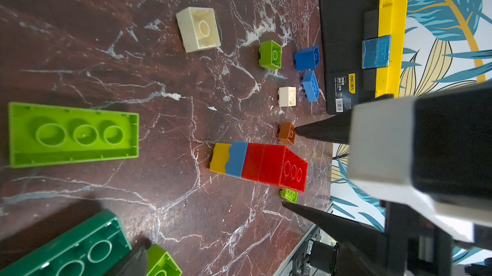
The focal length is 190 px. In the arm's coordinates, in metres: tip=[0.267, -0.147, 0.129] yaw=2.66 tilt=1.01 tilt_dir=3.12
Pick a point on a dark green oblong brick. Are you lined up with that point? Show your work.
Dark green oblong brick: pixel (46, 268)
Spot straight below the gripper: (129, 200)
Offset right in the picture ≈ -0.054 m
Offset up in the picture ≈ -0.018 m
Picture right, in the arm's axes = (cos(yaw), sin(yaw)) = (cos(2.66), sin(2.66)) = (-0.886, 0.463)
Picture up, in the arm's axes = (-sin(yaw), cos(yaw)) = (-0.463, -0.886)
Move = offset right × picture right + offset up × picture up = -0.054 × (-0.886, 0.463) + (-0.018) × (-0.463, -0.886) = (0.056, -0.009) m
Target = tip + move = (0.267, -0.147) + (0.056, -0.009) = (0.323, -0.156) m
Distance to move = √(0.056² + (-0.009)²) = 0.057 m
Lined up (within 0.02 m)? 0.057 ≥ 0.02, so no
